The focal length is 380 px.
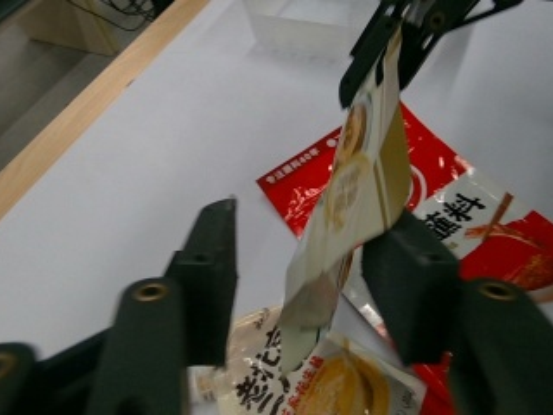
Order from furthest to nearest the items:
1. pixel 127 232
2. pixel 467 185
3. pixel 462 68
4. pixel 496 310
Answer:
pixel 462 68
pixel 127 232
pixel 467 185
pixel 496 310

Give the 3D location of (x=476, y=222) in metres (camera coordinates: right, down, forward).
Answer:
(0.152, 0.011, 0.291)

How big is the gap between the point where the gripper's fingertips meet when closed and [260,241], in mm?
210

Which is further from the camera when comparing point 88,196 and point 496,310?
point 88,196

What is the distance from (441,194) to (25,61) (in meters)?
2.000

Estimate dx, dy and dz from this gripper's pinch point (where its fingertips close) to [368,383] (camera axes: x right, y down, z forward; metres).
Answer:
(0.052, 0.105, 0.125)

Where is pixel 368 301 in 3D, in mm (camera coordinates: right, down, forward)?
(67, 69, 277)

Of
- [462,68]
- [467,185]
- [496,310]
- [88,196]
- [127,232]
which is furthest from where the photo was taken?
[462,68]

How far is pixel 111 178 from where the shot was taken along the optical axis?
1.260 feet

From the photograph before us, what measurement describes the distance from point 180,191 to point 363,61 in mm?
237

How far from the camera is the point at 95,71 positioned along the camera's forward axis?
1559 millimetres

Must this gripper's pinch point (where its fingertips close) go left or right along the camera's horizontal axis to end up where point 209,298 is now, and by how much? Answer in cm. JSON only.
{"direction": "left", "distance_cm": 2.0}

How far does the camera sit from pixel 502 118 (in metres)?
0.358

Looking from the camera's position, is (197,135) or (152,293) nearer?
(152,293)

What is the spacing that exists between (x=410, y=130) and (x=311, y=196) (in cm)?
11.1

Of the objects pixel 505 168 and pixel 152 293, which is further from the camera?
pixel 505 168

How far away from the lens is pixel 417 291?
74 mm

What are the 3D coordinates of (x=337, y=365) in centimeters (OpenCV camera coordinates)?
(4.0, 10.4, 24.8)

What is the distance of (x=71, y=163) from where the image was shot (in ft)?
1.326

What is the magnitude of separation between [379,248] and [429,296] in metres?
0.019

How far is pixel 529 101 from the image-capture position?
0.364m

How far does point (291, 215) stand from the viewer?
1.070 ft

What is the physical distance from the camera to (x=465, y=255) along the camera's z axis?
0.900ft

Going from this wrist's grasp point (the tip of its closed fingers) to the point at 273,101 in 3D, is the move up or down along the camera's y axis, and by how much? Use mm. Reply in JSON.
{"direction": "up", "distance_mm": 124}

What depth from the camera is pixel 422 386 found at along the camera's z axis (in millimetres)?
237

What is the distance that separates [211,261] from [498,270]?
9.74 inches

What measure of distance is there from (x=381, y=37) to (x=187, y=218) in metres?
0.232
